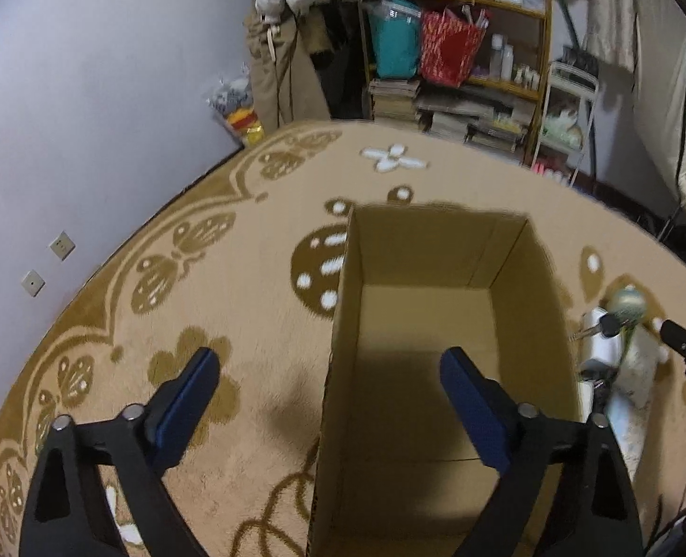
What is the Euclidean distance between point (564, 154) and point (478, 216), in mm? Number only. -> 1153
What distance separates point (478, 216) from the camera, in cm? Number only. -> 19.7
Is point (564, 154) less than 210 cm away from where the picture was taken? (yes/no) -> Yes.
